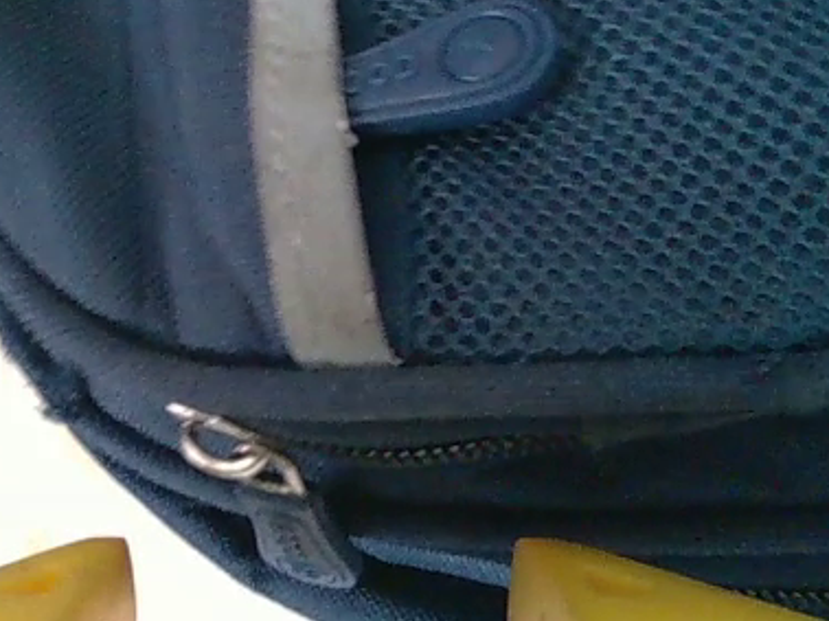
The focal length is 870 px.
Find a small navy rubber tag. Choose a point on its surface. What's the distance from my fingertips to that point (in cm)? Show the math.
Where the fingertips would meet: pixel (324, 583), depth ≈ 9.3 cm
Small navy rubber tag: pixel (472, 71), depth ≈ 9.0 cm
Forward = object depth - fingertip depth = 9.0 - 9.3 = -0.3 cm
Right of the fingertips ≈ 1.6 cm
Down from the fingertips ≈ -5.5 cm
Total distance = √(forward² + right² + down²) = √((-0.3)² + 1.6² + (-5.5)²) = 5.7 cm
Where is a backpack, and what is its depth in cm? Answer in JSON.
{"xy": [490, 150], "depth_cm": 9.2}
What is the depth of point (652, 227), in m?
0.086
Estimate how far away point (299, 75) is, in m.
0.094
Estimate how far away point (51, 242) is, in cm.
10.3
